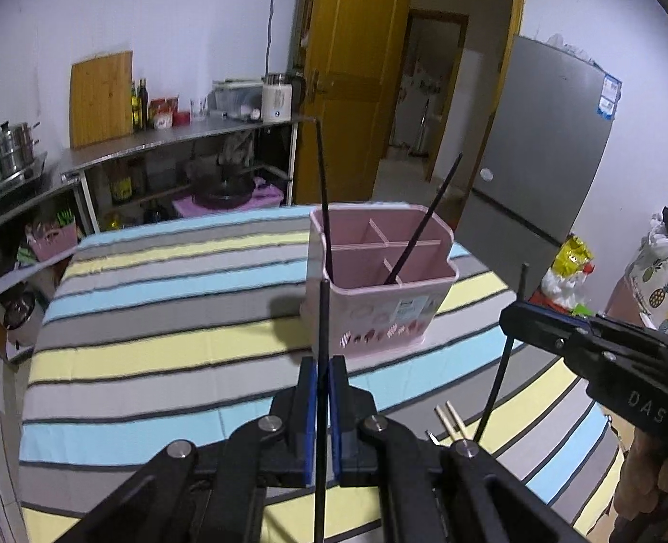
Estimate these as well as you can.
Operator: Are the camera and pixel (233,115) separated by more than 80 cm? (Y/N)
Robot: Y.
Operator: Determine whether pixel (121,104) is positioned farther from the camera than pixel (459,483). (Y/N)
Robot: Y.
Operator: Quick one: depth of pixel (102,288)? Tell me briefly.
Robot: Roughly 33 cm.
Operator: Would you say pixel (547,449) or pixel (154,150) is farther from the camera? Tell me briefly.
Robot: Looks like pixel (154,150).
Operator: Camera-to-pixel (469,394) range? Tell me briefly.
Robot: About 30 cm.
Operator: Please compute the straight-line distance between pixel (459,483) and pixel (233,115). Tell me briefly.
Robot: Just about 158 cm.
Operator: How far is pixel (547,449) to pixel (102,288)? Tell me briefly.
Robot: 64 cm or so.
